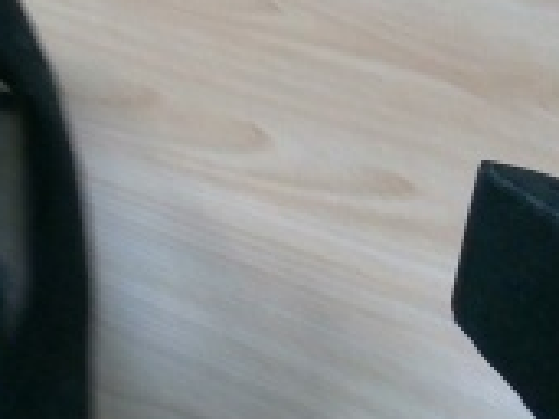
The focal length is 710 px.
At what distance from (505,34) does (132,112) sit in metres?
0.14

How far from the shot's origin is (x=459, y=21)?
28.8 cm

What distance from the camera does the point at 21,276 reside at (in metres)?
0.20

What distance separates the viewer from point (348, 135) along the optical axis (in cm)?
25.0

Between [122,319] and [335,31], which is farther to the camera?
[335,31]

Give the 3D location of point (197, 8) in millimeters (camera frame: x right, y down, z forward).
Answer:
(-32, -79, 276)

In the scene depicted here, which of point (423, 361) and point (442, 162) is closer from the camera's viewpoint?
point (423, 361)

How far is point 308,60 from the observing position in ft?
0.88

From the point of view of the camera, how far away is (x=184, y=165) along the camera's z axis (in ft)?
0.77

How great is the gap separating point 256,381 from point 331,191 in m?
0.07

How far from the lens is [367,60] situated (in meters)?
0.27

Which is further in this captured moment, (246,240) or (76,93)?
(76,93)

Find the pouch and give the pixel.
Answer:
[53, 273]

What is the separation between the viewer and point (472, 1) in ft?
0.96

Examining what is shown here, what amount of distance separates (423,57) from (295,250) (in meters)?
0.10

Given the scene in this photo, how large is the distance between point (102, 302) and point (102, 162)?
0.169 ft

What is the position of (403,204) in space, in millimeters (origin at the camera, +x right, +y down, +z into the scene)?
(38, -2, 238)

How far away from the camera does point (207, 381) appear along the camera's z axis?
7.77 inches
